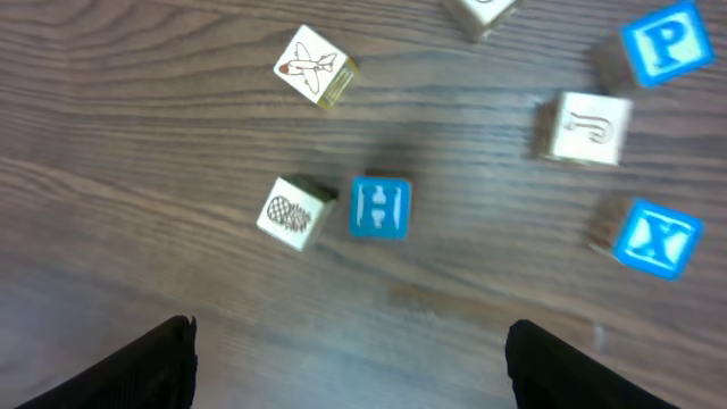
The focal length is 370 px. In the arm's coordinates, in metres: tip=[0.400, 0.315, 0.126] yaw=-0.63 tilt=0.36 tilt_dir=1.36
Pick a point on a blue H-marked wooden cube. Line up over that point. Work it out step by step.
Blue H-marked wooden cube: pixel (381, 209)
Spot straight below the gripper: (393, 240)
Offset right in the picture ≈ -0.005 m
Offset up in the picture ≈ 0.022 m
Picture right, in the arm's axes = (cos(yaw), sin(yaw)) = (cos(-0.63), sin(-0.63)) = (0.808, -0.589)
Picture up, in the arm's axes = (-sin(yaw), cos(yaw)) = (0.589, 0.808)
Move = offset right · picture right + offset up · picture up = -0.005 · (0.808, -0.589) + 0.022 · (0.589, 0.808) = (0.009, 0.021) m
New position = tip + move = (0.400, 0.315) + (0.009, 0.021) = (0.409, 0.336) m
Length of the move = √(0.009² + 0.021²) = 0.023 m
Lined up before the move (within 0.02 m)? 0.023 ≥ 0.02, so no
